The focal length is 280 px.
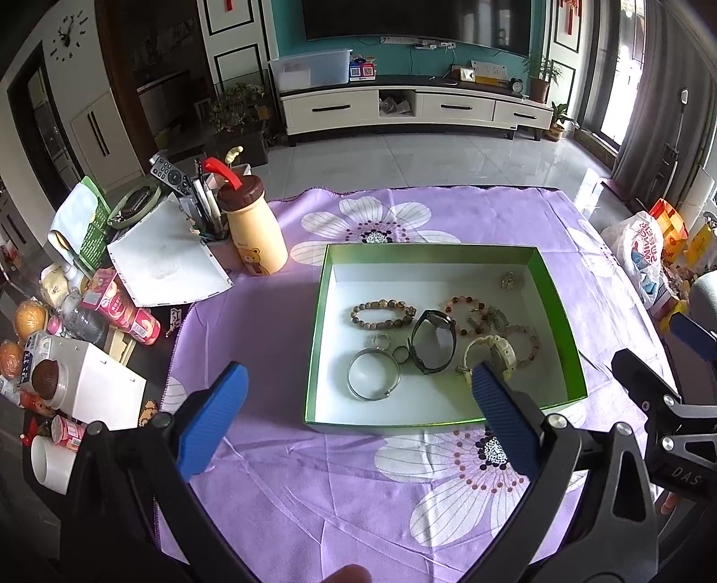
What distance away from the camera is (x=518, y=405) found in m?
0.07

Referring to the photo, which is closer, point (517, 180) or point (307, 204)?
point (307, 204)

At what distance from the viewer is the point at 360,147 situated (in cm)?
158.8

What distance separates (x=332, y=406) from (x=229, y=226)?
262 millimetres

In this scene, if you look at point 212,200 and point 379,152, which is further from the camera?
point 379,152

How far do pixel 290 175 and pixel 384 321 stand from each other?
135.5 centimetres

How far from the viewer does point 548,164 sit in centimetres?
150.5

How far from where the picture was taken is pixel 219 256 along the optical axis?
0.38m

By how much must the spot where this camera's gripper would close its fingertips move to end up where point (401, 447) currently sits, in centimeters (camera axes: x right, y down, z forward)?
(4.4, 13.3, 11.4)

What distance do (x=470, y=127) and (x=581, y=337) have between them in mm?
1909

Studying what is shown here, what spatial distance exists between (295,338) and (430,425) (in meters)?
0.20

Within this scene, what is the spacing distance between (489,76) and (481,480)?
2.38 metres

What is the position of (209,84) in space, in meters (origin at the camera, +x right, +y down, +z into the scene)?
(-1.079, -1.443, 1.373)

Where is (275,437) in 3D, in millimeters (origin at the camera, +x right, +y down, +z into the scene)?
(-90, 165, 255)

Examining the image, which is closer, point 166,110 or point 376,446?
point 376,446

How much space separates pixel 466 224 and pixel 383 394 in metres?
0.32

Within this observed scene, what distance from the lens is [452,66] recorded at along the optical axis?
4.833ft

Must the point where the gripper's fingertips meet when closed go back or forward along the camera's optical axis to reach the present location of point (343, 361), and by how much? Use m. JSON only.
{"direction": "forward", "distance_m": 0.178}

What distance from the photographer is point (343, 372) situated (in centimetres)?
30.0

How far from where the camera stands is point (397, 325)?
0.33 metres

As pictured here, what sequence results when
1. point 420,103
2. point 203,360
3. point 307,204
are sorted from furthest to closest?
point 420,103, point 307,204, point 203,360

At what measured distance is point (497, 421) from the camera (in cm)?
8.0

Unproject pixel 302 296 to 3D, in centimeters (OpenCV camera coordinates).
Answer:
(-7.6, 1.6, 36.9)

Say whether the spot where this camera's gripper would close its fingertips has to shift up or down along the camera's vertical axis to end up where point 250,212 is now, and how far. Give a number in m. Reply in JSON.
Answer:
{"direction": "up", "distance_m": 0.124}

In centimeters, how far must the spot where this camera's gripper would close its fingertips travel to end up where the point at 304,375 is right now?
19.3

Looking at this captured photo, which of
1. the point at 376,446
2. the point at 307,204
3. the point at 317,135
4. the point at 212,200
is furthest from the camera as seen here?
the point at 317,135

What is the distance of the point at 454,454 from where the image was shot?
23.4 centimetres
